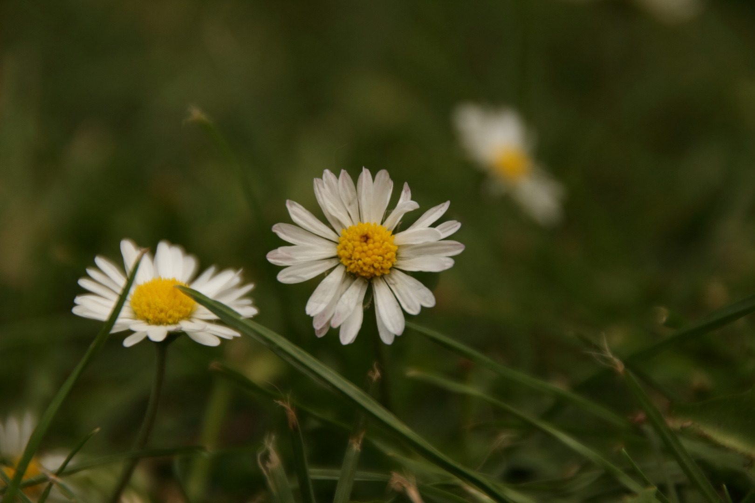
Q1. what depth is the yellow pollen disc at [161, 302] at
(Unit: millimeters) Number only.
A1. 81

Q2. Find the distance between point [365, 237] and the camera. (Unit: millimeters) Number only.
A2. 83

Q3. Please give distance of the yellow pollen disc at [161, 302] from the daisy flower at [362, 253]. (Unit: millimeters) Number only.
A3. 23

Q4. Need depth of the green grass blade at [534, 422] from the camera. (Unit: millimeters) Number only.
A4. 87

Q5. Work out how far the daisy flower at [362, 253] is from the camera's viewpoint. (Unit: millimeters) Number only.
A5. 82

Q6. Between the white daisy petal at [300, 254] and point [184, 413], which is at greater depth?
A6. point [184, 413]

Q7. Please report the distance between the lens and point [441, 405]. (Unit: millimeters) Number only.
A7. 118

